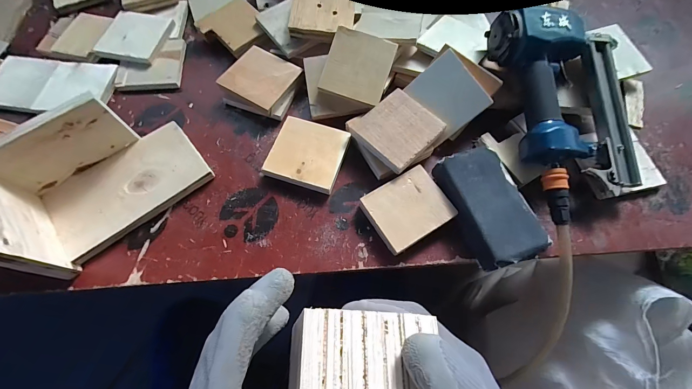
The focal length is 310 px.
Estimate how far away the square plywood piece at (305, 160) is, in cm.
40.1
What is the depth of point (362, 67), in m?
0.41
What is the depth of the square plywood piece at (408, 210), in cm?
37.0
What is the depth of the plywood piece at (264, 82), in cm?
42.9
